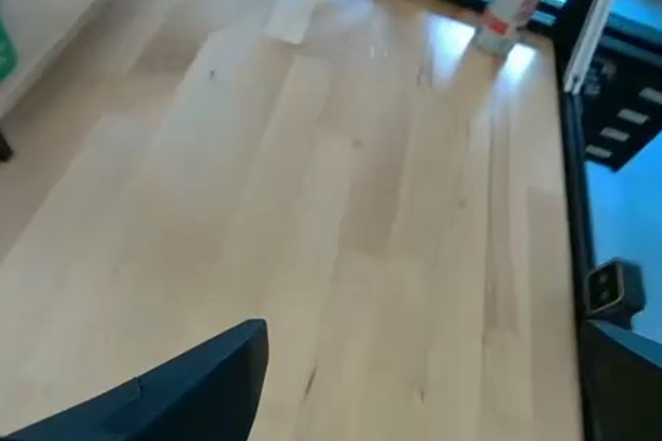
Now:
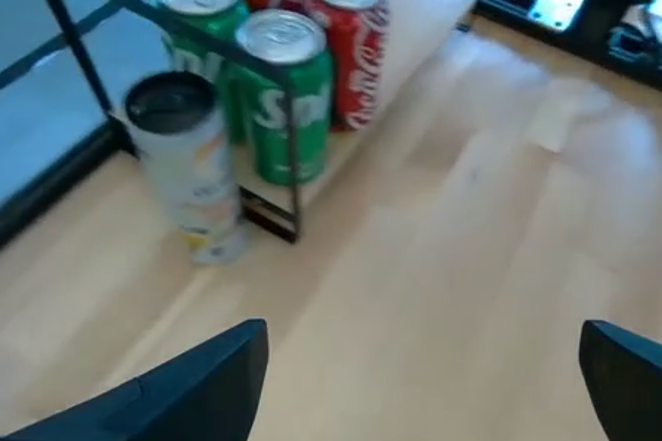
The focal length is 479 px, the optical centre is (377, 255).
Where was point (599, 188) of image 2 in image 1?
[341, 73]
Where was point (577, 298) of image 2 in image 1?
[324, 173]
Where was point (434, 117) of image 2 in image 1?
[163, 18]
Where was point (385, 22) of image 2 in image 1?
out of view
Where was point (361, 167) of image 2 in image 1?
[82, 75]
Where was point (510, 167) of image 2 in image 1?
[251, 61]
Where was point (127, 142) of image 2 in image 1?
out of view
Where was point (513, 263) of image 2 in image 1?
[259, 150]
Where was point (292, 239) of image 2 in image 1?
[1, 157]
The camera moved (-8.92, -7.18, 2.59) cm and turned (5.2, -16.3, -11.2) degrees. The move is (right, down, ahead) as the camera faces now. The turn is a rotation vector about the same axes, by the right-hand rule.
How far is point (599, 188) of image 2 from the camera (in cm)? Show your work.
In image 1: (341, 73)
Lens distortion: small
With the camera's turn undone = (341, 73) rotated by (-5.2, 16.3, 11.2) degrees = (509, 127)
Parallax in x = 509 - 599 = -90 px
Pixels from centre = 509 - 377 = 132 px
Depth = (focal length × move right - pixels from centre × move ahead) / parallax = (479 × (-8.92) - 132 × 2.59) / (-90) = (-4272.68 - 341.88) / (-90) = -4614.56 / (-90) = 51.3 cm
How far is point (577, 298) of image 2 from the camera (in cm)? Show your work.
In image 1: (324, 173)
Lens distortion: small
With the camera's turn undone = (324, 173) rotated by (-5.2, 16.3, 11.2) degrees = (473, 221)
Parallax in x = 473 - 577 = -104 px
Pixels from centre = 473 - 377 = 96 px
Depth = (focal length × move right - pixels from centre × move ahead) / parallax = (479 × (-8.92) - 96 × 2.59) / (-104) = (-4272.68 - 248.64) / (-104) = -4521.32 / (-104) = 43.5 cm
